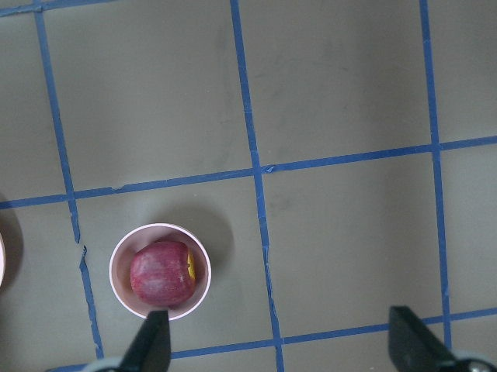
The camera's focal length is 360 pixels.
Q: Work out how far the gripper fingertips are from the apple.
A: The gap is 290 millimeters.
